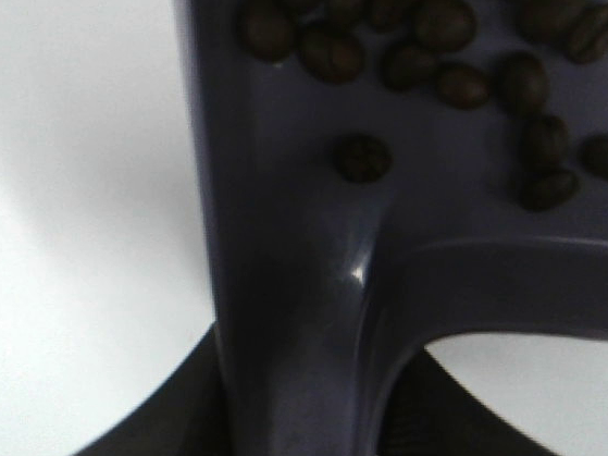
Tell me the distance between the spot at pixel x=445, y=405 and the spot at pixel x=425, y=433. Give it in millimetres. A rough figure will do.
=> 6
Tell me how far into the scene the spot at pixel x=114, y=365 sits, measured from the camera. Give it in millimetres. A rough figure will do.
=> 164
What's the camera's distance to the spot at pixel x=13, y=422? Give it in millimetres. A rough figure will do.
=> 193
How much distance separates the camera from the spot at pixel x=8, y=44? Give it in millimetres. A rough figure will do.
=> 108
